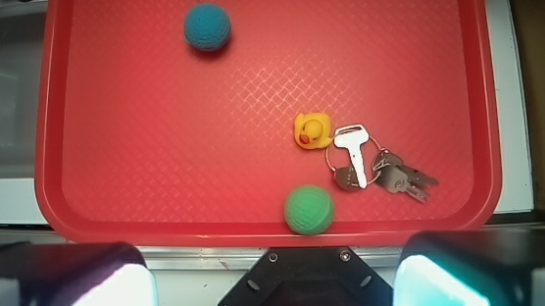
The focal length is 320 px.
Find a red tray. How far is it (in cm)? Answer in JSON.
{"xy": [162, 190], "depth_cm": 29.4}
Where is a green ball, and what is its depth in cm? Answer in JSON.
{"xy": [308, 209], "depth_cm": 25.9}
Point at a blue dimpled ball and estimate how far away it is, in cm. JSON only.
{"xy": [208, 26], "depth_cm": 27.5}
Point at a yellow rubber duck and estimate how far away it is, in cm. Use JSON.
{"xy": [311, 131], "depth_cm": 26.8}
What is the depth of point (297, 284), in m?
0.255
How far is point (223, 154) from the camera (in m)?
0.295
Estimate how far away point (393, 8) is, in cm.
29.8
